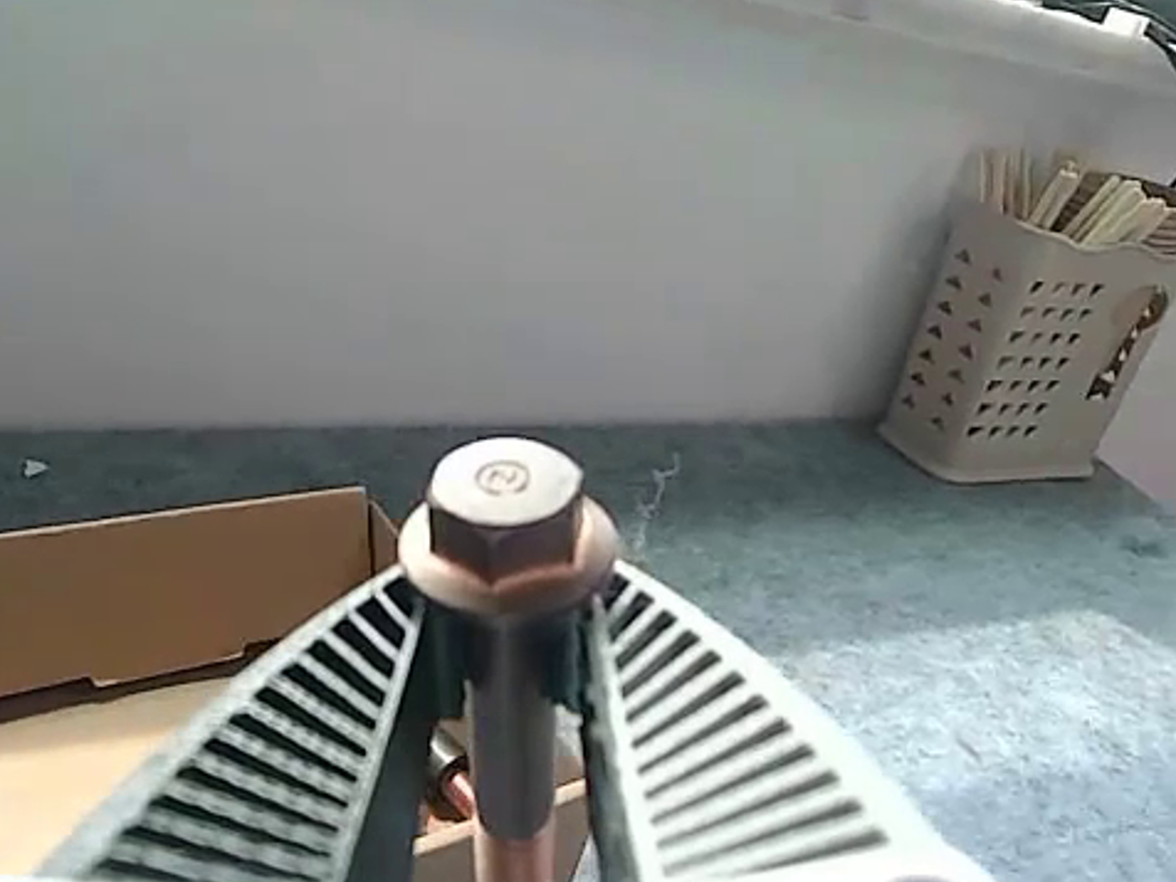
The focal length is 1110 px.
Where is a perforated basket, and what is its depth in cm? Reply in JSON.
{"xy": [1033, 315], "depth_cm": 63.5}
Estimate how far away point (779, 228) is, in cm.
61.6
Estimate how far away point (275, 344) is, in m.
0.519
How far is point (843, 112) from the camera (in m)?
0.595
